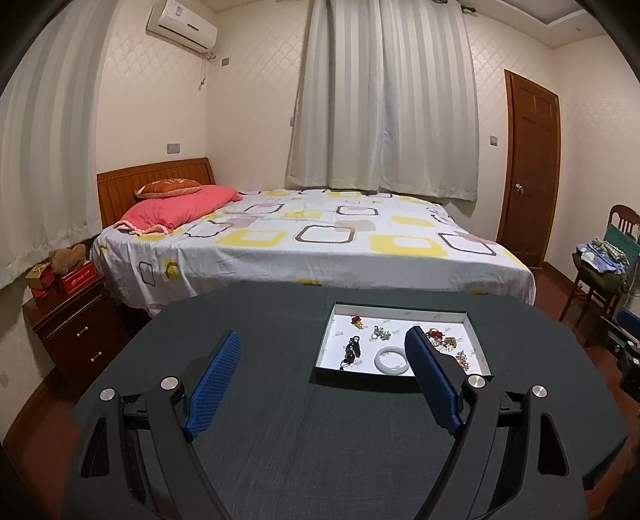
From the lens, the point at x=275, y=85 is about 172 centimeters away.
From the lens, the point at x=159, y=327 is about 50 centimeters away.
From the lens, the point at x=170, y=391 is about 7 centimeters away.
